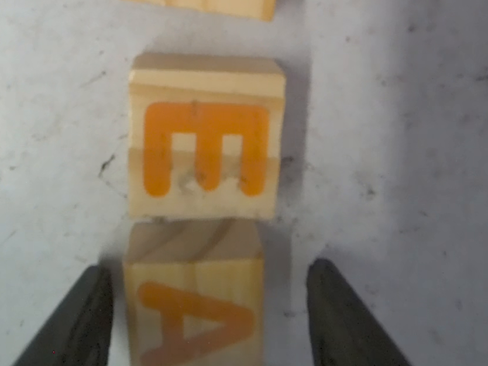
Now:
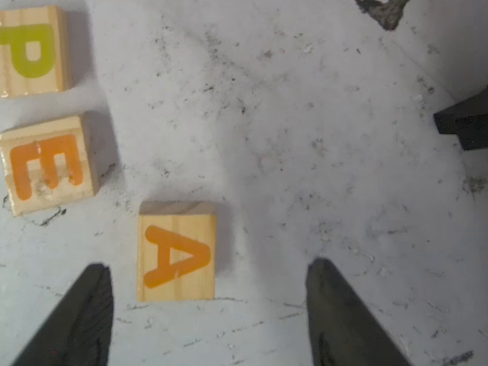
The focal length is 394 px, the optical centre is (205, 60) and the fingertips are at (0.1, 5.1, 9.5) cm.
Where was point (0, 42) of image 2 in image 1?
out of view
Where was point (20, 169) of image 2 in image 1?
[157, 143]
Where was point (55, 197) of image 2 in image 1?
[209, 205]
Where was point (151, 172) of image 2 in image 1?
[348, 186]
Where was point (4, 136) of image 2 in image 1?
[142, 77]
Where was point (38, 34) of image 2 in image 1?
out of view
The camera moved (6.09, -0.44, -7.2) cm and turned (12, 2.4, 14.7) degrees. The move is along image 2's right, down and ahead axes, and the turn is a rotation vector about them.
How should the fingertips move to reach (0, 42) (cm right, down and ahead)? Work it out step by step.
In image 1: out of view, so can't triangulate
Estimated depth ≈ 14.3 cm
Right of the camera = (x - centre x) · depth / focal length = (0 - 205) · 14.3 / 394 = -7.4 cm
Down from the camera = (y - centre y) · depth / focal length = (42 - 60) · 14.3 / 394 = -0.7 cm
Offset = (right, down, depth) - fingertips = (-7.4, -0.7, 14.3) - (0.1, 5.1, 9.5) = (-7.5, -5.8, 4.8) cm
Is that point where the fingertips would close? no
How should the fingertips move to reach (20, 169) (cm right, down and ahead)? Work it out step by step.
In image 1: (157, 143)
Lens distortion: small
Without the rotation = (157, 143) rotated by (-12, -2.4, -14.7) degrees = (172, 247)
Disparity in x = 172 - 20 = 152 px
Pixels from centre = 172 - 205 = -33 px
Depth = (focal length · move right - pixels from centre · move ahead) / disparity = (394 · 6.09 - (-33) · (-7.2)) / 152 = (2399.46 - 237.6) / 152 = 2161.86 / 152 = 14.2 cm
Right of the camera ≈ -6.7 cm
Down from the camera ≈ 3.7 cm
Offset = (right, down, depth) - fingertips = (-6.7, 3.7, 14.2) - (0.1, 5.1, 9.5) = (-6.8, -1.4, 4.7) cm
Is that point where the fingertips would close? no
